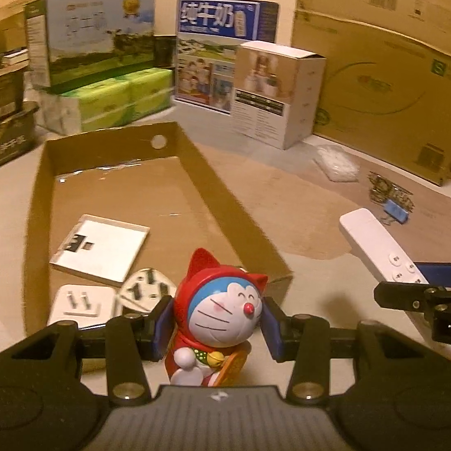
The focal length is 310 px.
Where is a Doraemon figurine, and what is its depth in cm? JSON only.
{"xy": [218, 304], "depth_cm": 12.9}
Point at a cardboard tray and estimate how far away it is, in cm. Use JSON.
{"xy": [104, 172], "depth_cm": 44.8}
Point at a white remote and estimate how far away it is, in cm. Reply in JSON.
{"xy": [374, 245], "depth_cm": 21.2}
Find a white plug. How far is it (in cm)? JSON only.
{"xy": [86, 304], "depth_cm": 23.5}
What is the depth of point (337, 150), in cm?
52.4
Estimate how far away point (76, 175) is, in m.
0.437
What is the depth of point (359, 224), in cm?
22.4
